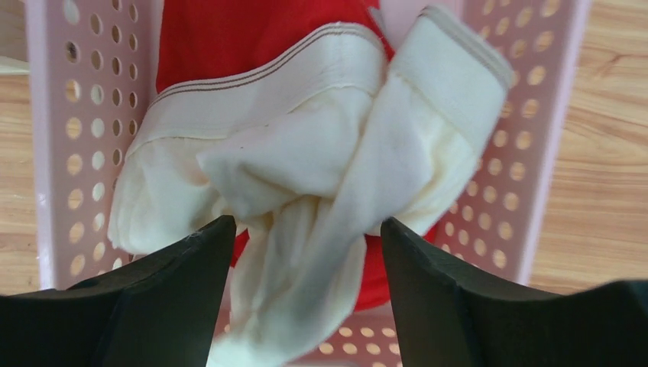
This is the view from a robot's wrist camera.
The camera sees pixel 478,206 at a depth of 18.2 centimetres.
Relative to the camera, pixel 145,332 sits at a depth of 7.2 centimetres.
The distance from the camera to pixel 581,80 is 22.5 centimetres.
